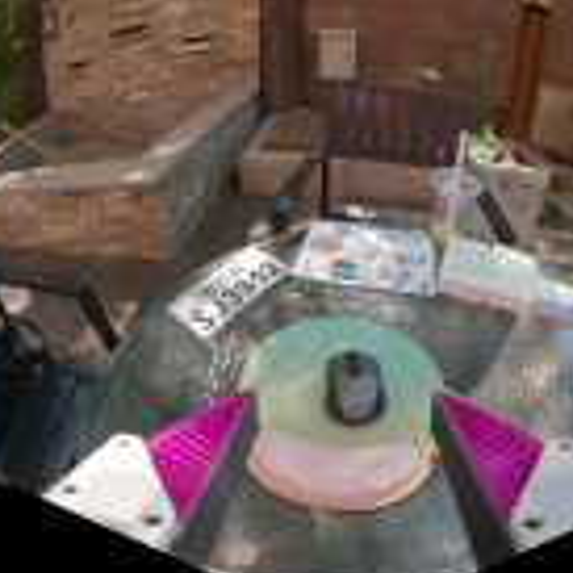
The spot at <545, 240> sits 1.8 metres from the camera.
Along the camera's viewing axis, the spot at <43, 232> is 1.8 metres out.
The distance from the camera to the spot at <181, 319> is 0.5 metres.
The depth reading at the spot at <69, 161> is 3.0 metres.
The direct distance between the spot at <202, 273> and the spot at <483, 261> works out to 0.4 metres.
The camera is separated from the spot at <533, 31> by 1.3 metres.
